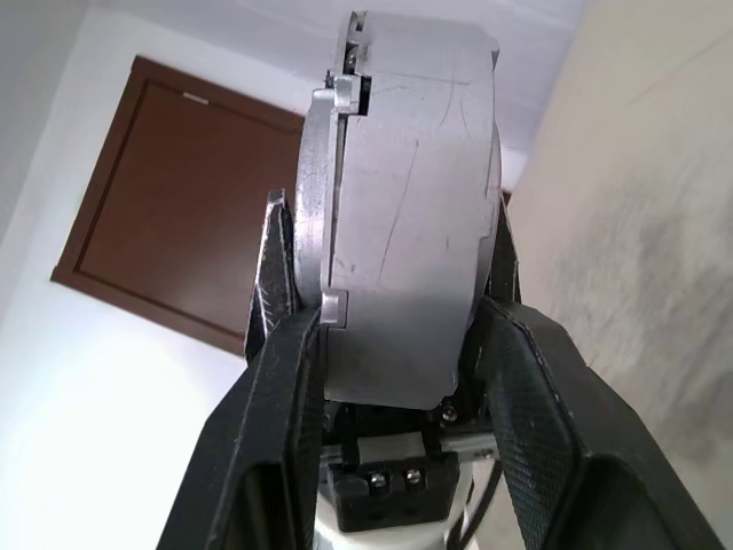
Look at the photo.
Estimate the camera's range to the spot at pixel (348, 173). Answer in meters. 0.084m.
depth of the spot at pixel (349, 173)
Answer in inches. It's 3.3in away.
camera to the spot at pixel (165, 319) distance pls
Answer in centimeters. It's about 117.0cm away.
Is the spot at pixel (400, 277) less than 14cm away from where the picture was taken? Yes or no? Yes
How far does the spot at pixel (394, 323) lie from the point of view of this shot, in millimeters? 87mm from the camera.
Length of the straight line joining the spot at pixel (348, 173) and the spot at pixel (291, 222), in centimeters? Roughly 2.8cm in a straight line.
